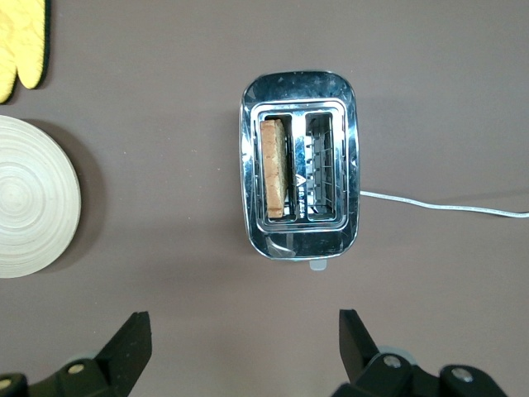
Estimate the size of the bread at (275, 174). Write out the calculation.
Actual size ~ 12.7 cm
Edges: (271, 120), (279, 217)
Size in pixels = sqrt((279 - 271)**2 + (217 - 120)**2) = 97 px
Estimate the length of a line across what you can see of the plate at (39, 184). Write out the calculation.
Actual size ~ 25.9 cm
Edges: (40, 130), (40, 269)
Size in pixels = 269 - 130 = 139 px
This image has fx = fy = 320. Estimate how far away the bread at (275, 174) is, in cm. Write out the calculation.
Depth = focal length * actual size / size in pixels = 320 * 12.7 / 97 = 41.9 cm
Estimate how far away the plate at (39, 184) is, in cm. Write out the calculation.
Depth = focal length * actual size / size in pixels = 320 * 25.9 / 139 = 59.6 cm
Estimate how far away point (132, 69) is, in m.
0.582
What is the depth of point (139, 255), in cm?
62.0
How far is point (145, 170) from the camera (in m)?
0.602
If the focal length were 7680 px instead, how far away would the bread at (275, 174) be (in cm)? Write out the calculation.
Depth = focal length * actual size / size in pixels = 7680 * 12.7 / 97 = 1005.5 cm
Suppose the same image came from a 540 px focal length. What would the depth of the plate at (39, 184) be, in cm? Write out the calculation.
Depth = focal length * actual size / size in pixels = 540 * 25.9 / 139 = 100.6 cm
